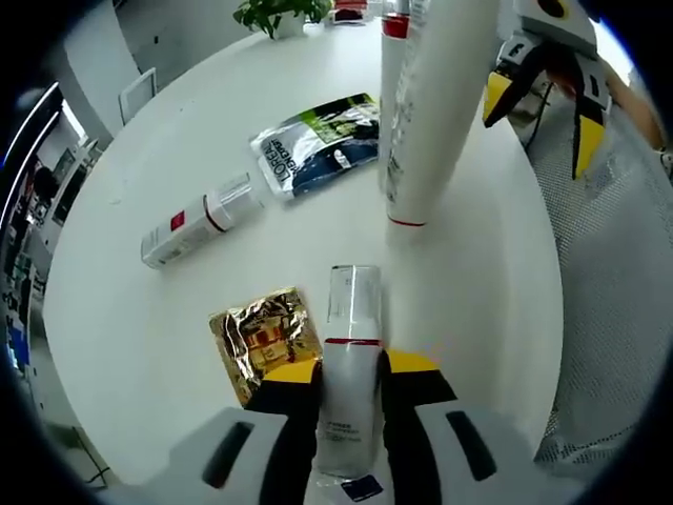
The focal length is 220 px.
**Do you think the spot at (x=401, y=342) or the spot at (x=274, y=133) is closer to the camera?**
The spot at (x=401, y=342)

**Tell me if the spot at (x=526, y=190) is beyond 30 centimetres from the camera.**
No

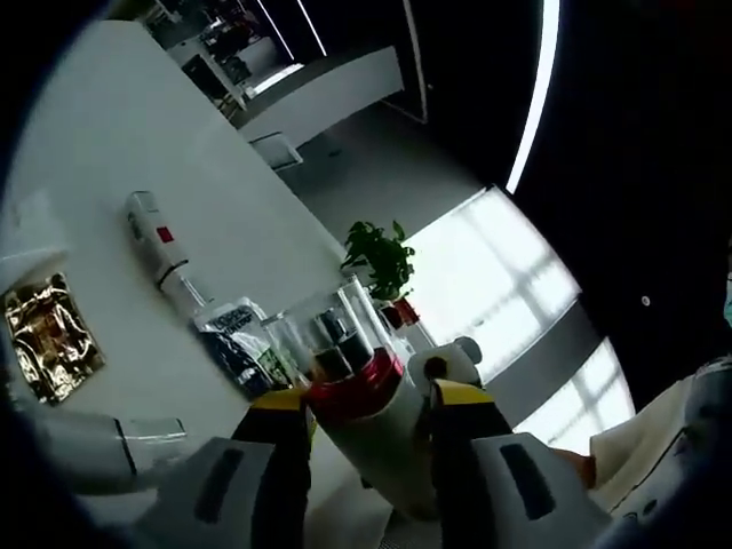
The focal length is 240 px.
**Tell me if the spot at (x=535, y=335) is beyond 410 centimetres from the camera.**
No

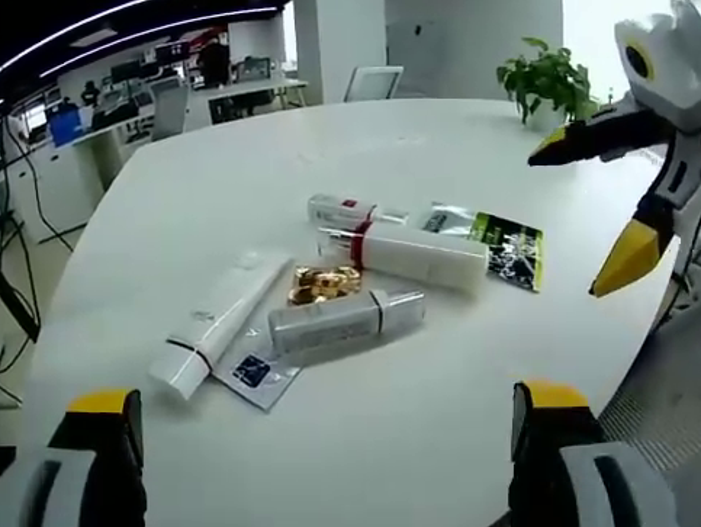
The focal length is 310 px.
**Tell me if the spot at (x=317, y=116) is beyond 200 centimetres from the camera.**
No

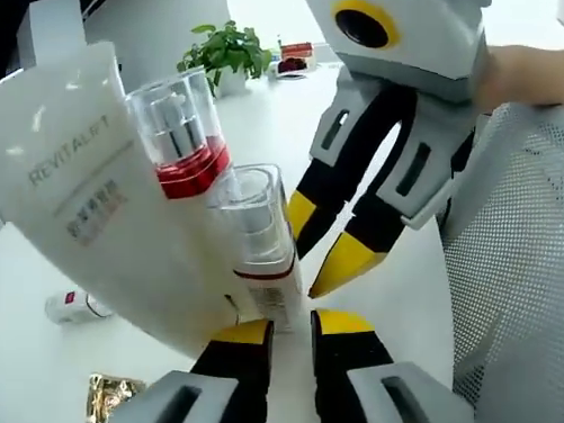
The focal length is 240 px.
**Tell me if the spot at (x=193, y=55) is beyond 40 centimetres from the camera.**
Yes

